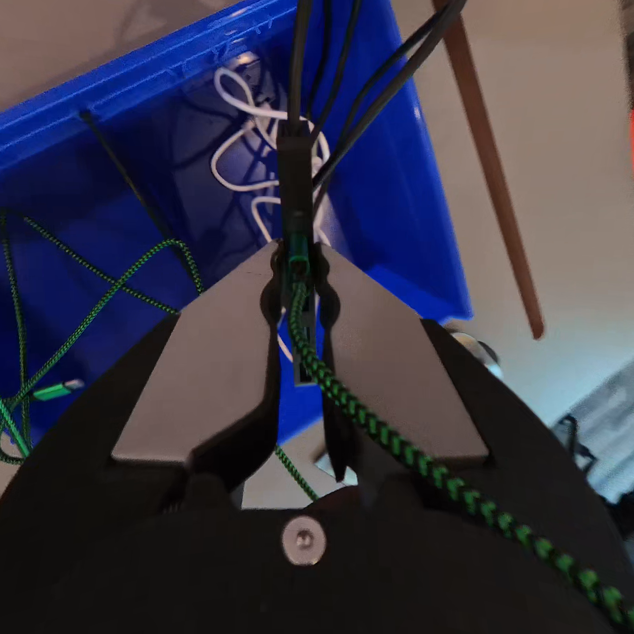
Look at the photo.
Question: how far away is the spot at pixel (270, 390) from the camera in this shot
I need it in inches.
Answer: 3.0 in

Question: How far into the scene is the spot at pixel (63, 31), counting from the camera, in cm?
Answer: 19.6 cm

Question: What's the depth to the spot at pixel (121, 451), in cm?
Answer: 6.5 cm

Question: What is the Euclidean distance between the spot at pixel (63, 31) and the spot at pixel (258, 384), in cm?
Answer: 25.2 cm

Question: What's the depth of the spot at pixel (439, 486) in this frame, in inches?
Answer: 2.5 in

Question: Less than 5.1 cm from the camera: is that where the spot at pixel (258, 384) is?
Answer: no

